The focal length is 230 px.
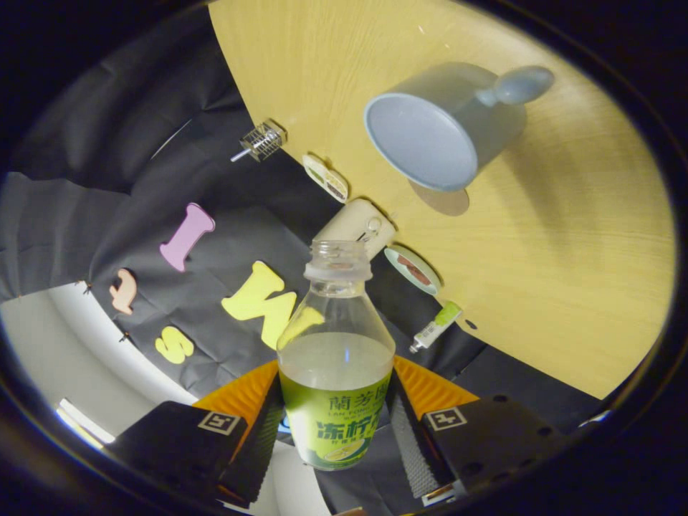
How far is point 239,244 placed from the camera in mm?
771

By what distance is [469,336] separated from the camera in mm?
865

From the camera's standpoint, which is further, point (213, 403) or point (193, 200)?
point (193, 200)

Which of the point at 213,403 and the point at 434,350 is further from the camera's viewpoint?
the point at 434,350

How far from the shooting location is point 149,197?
702mm

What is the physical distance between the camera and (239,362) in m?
0.81

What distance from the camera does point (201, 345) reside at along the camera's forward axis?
77.6cm

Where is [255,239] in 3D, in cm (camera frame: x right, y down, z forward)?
(-31.2, -7.8, 77.5)

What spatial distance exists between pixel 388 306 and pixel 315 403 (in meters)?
0.78

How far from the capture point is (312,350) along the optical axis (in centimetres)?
9.6

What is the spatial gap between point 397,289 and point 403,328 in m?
0.20

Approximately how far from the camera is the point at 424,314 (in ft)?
2.81

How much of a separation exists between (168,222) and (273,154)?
21.12 inches

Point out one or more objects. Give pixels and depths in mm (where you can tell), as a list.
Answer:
- wooden table [587, 287]
- green-capped tube [436, 325]
- cream cylinder [355, 226]: 501 mm

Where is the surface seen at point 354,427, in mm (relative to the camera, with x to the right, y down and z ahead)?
(7, 105, 91)

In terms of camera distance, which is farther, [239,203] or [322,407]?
[239,203]

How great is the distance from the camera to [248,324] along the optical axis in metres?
0.78

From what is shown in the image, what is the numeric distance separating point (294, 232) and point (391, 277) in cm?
39.0
